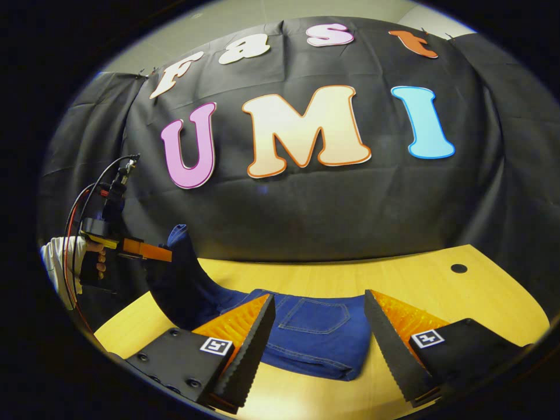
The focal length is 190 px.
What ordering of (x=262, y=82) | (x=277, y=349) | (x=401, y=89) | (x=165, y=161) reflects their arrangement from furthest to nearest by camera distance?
(x=165, y=161)
(x=262, y=82)
(x=401, y=89)
(x=277, y=349)

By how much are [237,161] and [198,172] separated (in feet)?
0.498

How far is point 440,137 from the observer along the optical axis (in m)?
0.360

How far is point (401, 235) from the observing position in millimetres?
478

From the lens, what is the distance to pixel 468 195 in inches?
14.71

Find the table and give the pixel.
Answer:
[468,297]

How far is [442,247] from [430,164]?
341mm

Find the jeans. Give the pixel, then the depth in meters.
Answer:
[316,339], 0.266 meters

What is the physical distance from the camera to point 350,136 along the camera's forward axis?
44.2cm

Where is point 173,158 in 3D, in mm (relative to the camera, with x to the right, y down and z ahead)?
(-405, -213, 583)

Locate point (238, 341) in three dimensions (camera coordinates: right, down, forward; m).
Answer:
(-0.028, 0.080, 0.076)

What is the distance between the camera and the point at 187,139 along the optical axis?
0.554 meters

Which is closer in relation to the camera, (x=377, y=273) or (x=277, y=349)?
(x=277, y=349)

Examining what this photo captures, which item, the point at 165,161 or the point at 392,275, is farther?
the point at 165,161

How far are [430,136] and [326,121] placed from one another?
1.055ft

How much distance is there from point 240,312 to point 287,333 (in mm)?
259

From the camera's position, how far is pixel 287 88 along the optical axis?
460mm

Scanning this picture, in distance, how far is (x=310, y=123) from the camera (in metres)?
0.463

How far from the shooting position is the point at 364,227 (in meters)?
0.503
